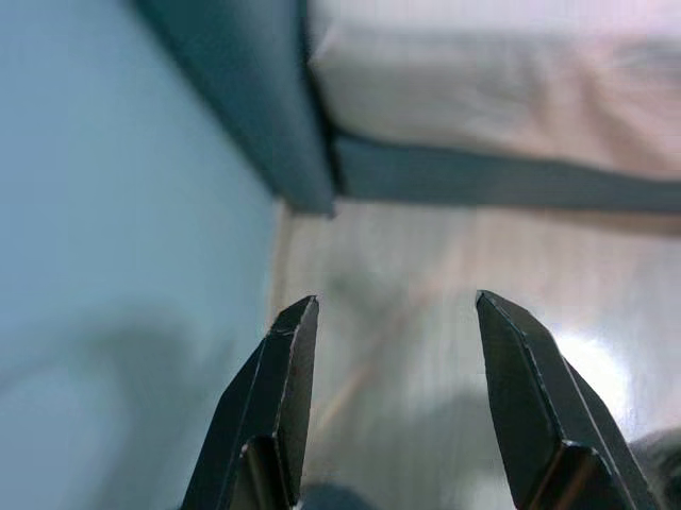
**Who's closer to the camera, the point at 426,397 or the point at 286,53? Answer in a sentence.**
Pretty sure it's the point at 286,53.

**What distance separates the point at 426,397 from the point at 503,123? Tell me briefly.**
roughly 0.418m

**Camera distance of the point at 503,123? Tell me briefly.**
Maybe 0.493m.

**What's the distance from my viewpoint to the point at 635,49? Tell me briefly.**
About 0.378m.

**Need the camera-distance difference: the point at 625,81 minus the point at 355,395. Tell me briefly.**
Close to -0.302m.

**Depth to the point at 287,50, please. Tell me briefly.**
Around 0.430m.

